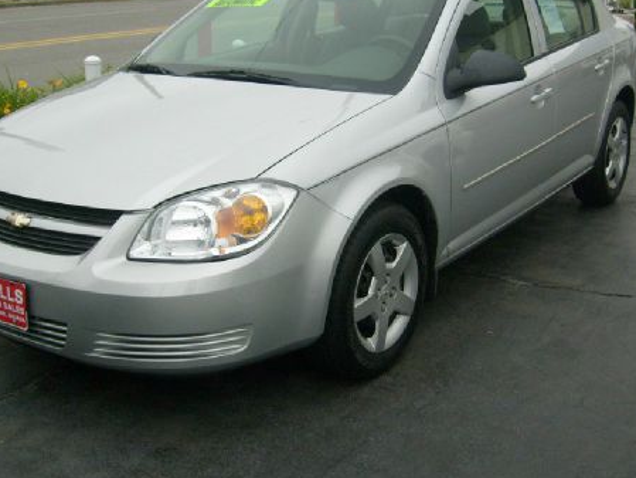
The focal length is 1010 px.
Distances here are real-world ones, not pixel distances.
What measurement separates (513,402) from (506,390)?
0.10 m

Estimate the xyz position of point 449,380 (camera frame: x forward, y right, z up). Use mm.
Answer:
(4154, 539, -579)

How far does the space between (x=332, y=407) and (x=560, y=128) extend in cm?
242

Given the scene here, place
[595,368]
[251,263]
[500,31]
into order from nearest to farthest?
[251,263] < [595,368] < [500,31]

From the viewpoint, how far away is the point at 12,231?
12.2 ft

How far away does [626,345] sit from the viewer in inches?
178

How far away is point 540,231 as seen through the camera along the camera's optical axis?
20.4 feet

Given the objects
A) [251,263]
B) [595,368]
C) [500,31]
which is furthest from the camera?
[500,31]

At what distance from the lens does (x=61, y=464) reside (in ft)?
11.6

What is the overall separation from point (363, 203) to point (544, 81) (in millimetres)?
1931

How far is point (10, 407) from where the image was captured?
392cm

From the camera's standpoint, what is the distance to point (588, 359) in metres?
4.37

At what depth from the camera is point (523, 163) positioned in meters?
5.15

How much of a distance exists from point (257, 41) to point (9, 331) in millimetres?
1927

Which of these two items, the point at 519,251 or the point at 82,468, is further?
the point at 519,251

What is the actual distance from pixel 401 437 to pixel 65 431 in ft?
4.02

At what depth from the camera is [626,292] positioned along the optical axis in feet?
17.0

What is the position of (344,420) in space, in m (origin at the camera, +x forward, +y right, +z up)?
(3.82, 0.10, -0.68)

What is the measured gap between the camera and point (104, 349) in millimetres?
3512

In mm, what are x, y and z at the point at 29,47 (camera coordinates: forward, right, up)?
(15999, -4559, 3018)

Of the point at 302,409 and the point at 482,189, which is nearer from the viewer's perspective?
the point at 302,409

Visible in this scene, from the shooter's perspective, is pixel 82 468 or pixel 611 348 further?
pixel 611 348

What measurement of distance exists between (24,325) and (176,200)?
2.35 ft
